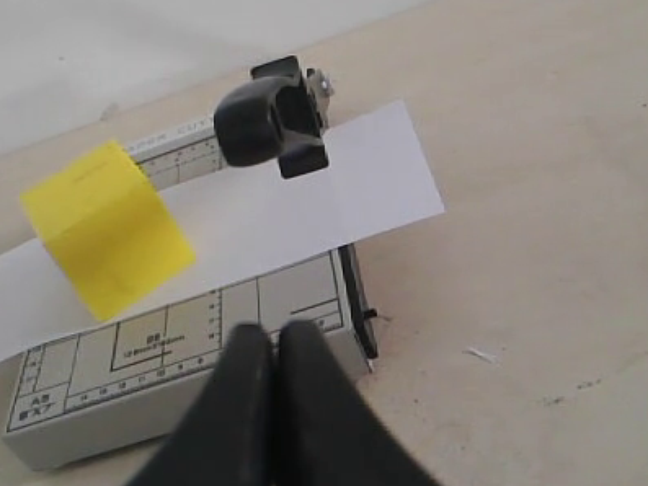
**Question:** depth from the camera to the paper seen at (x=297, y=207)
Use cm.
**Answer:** It's 43.9 cm away.

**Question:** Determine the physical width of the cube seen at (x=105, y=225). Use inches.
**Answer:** I'd estimate 2.4 in.

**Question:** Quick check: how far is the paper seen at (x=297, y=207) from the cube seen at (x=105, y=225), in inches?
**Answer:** The distance is about 4.1 in.

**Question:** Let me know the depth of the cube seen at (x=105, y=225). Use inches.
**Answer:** Looks like 15.8 in.

